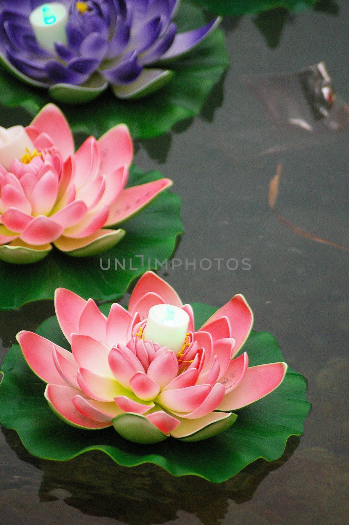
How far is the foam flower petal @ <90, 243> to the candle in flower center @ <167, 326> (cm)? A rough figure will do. Approx. 15 centimetres.
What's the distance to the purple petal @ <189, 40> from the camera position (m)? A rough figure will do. Approx. 1.07 metres.
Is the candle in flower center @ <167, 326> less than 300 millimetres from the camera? No.
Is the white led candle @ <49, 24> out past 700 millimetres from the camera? Yes.
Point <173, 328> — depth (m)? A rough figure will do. Approx. 0.71 metres.
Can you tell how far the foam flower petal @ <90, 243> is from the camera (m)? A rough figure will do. Approx. 0.83 metres.
